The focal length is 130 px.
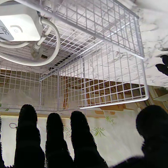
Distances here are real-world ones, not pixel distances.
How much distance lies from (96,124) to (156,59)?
484mm

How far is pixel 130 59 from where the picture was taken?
44.1cm

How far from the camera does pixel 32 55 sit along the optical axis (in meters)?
0.272

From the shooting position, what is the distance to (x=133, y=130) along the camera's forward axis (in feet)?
2.956

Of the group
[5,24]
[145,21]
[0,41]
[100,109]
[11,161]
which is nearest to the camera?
[5,24]

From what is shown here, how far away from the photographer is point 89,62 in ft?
1.448

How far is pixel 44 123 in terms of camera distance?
66.5cm

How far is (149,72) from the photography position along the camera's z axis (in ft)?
1.870

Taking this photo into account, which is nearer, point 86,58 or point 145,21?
point 145,21

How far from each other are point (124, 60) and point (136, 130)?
2.031 ft

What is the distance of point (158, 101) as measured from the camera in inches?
46.64

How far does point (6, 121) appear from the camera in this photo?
23.07 inches

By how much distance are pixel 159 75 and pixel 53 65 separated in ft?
1.436

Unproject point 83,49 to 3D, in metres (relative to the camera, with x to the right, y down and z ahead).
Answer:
(-0.004, -0.093, 0.364)

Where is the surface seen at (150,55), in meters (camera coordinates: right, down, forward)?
(0.189, -0.083, 0.427)

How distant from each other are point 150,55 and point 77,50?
213 millimetres

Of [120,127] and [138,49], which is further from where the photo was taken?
[120,127]
